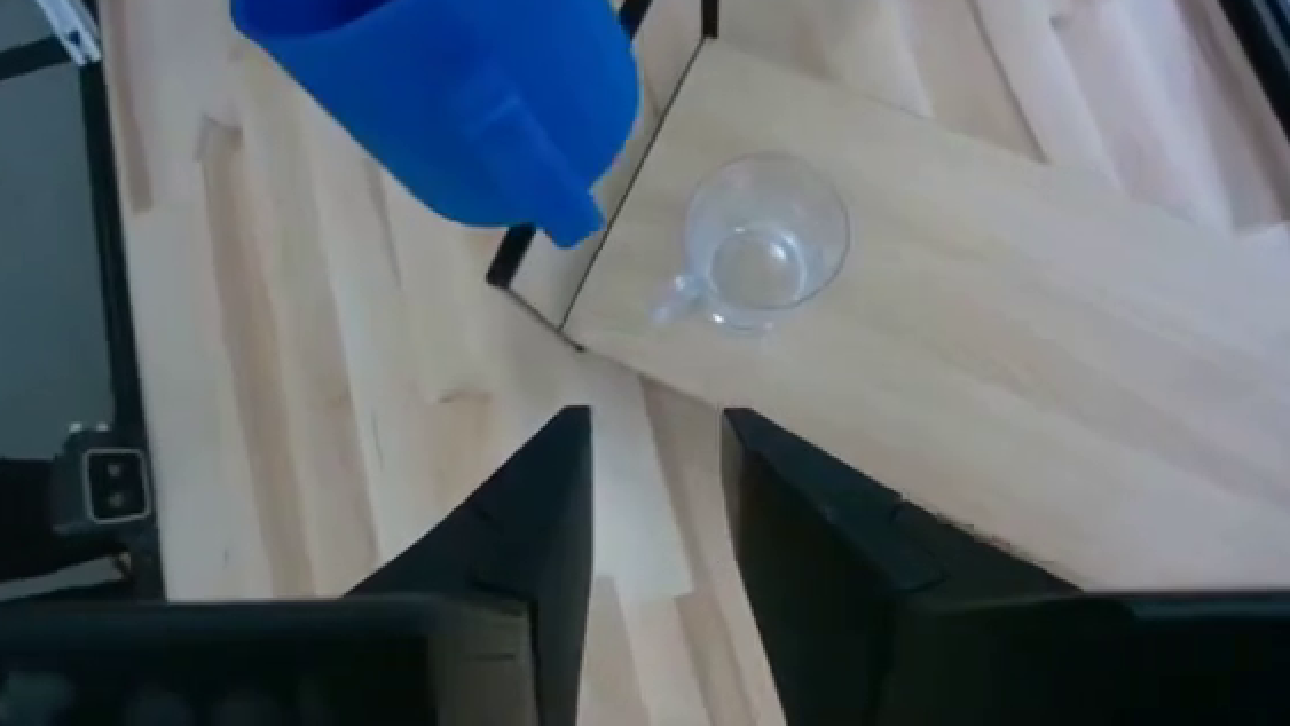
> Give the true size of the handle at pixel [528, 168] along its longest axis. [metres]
0.045 metres
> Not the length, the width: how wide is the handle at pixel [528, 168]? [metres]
0.017 metres
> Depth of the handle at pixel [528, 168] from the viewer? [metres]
0.176 metres
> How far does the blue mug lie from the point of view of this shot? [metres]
0.155 metres
